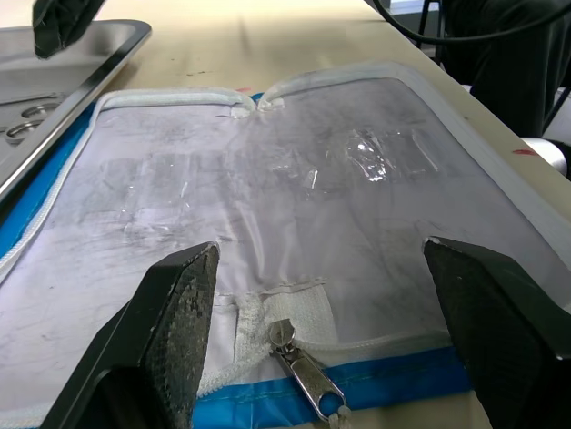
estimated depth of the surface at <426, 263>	4.0 in
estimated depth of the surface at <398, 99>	6.8 in
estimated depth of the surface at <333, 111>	6.8 in
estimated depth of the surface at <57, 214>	5.0 in
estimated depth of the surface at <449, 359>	3.3 in
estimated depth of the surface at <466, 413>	3.0 in
